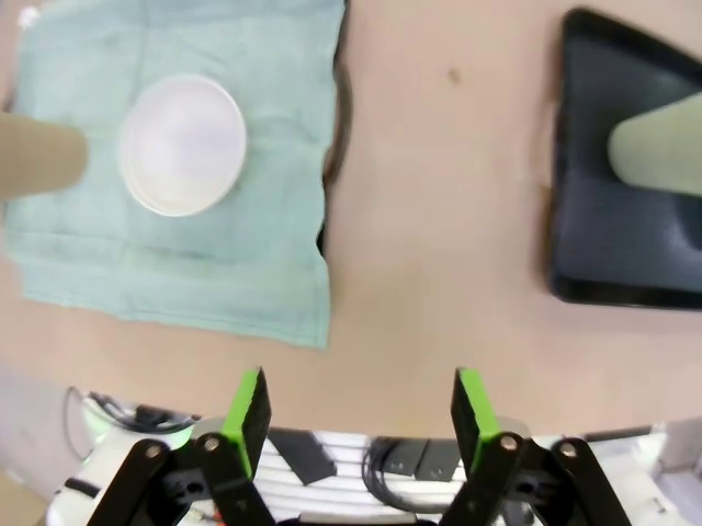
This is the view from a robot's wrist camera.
Input: Does the surface at (x=567, y=138) sit beyond the 50 centimeters mark from the camera?
Output: no
Input: how far away is the surface at (x=316, y=301) from the camera in this shot
Reply in plain English.
Output: Seen from the camera, the surface at (x=316, y=301) lies at a depth of 35.9 centimeters.
Input: Estimate the distance from the camera to the surface at (x=523, y=370). Reply in plain English.
Output: From the lens, the surface at (x=523, y=370) is about 37.3 centimeters away.
Input: Distance between the surface at (x=192, y=96) and the surface at (x=675, y=182) please
Reply in plain English.
Output: A straight line from the surface at (x=192, y=96) to the surface at (x=675, y=182) would be 39.6 centimeters long.
Input: How far is the surface at (x=192, y=96) from me, looking through this camera? Reply in plain English.
Output: The camera is separated from the surface at (x=192, y=96) by 28.6 centimeters.
Input: Please report how much more distance separates the camera from the surface at (x=499, y=69) than from the surface at (x=675, y=182). Reply in plain English.
Output: Subtracting the depth of the surface at (x=675, y=182) from that of the surface at (x=499, y=69) gives 7.8 centimeters.
